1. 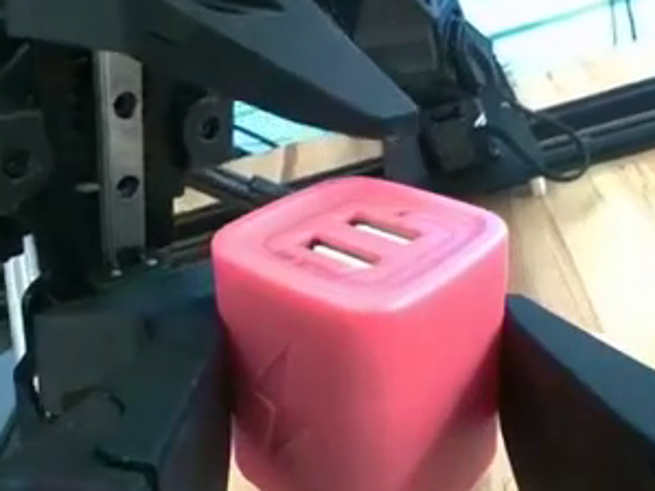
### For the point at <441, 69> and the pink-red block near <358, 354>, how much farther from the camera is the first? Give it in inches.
approx. 16.5 in

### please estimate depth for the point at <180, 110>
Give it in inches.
approx. 6.6 in

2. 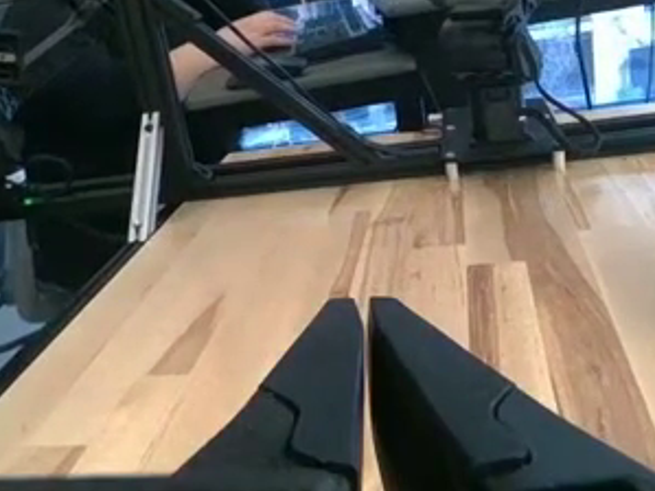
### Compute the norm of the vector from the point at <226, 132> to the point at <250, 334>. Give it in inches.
approx. 25.4 in

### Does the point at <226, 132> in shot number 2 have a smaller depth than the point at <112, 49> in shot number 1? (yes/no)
no

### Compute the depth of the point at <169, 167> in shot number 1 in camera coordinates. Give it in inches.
approx. 6.8 in

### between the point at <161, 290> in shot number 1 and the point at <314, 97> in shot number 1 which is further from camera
the point at <161, 290> in shot number 1

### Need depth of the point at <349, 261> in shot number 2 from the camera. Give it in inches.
approx. 23.5 in

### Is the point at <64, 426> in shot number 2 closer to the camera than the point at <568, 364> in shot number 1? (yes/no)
no

